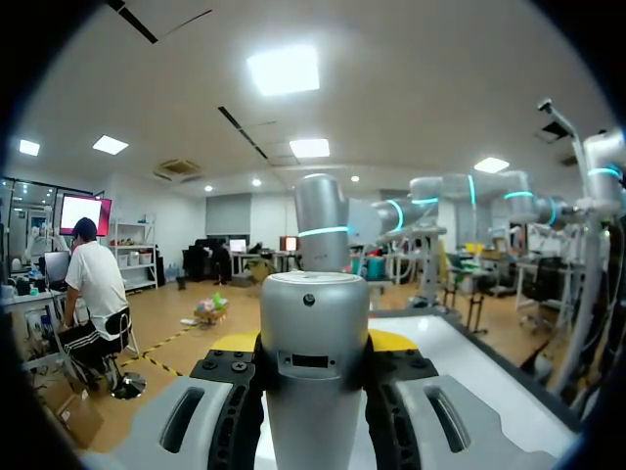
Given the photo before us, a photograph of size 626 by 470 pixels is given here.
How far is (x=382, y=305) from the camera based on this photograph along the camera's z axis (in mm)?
3052

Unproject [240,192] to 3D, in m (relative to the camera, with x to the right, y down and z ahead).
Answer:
(-2.149, -1.377, 5.306)

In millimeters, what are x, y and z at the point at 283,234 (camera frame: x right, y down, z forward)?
(-889, -202, 5200)

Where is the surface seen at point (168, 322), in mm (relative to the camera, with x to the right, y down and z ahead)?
(-1978, 1060, 2065)

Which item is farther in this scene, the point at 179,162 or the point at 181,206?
the point at 181,206

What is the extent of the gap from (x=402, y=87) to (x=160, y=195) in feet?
17.514

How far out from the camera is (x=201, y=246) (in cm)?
487.6

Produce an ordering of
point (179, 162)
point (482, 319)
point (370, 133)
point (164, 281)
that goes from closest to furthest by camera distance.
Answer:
point (482, 319), point (370, 133), point (179, 162), point (164, 281)

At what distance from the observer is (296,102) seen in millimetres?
1959

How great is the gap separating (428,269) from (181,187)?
5501mm

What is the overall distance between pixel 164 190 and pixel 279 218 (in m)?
3.167

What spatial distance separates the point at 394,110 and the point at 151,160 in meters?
4.080

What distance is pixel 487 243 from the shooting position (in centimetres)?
374.5

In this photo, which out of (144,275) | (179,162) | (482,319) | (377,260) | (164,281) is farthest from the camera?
(164,281)

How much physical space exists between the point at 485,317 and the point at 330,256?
3021 millimetres

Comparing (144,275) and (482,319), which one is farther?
(144,275)

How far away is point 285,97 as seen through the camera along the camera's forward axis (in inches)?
72.86

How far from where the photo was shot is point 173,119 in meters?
1.810

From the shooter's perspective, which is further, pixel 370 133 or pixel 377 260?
pixel 370 133

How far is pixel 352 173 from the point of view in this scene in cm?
425.9

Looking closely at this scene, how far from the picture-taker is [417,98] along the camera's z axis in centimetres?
170.2

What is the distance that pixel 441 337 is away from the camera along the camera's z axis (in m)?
0.512

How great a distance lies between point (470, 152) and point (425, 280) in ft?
8.216
